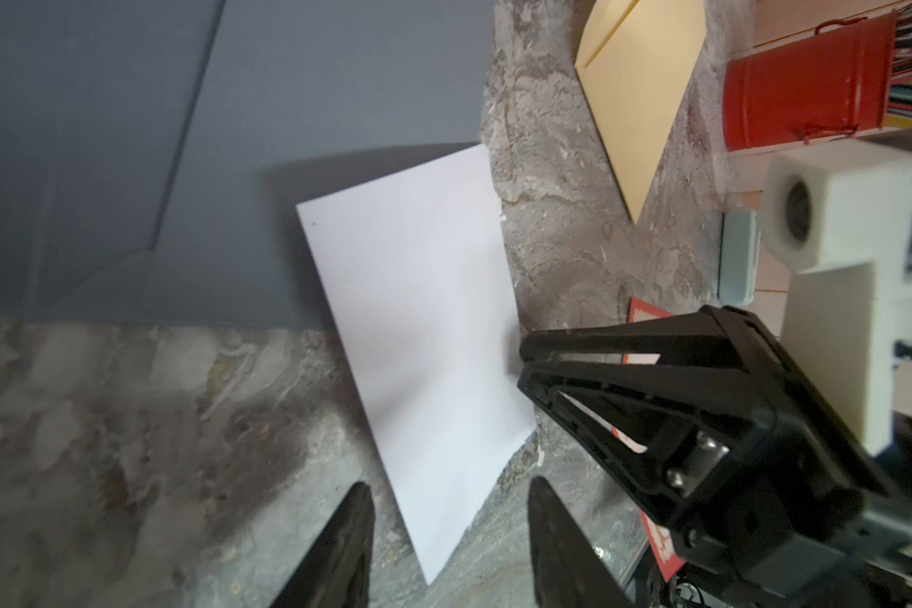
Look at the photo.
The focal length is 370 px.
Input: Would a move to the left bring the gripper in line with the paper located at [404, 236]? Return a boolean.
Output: true
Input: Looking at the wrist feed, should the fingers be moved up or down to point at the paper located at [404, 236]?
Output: up
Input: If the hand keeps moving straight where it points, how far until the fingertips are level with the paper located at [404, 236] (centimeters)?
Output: 5.2cm
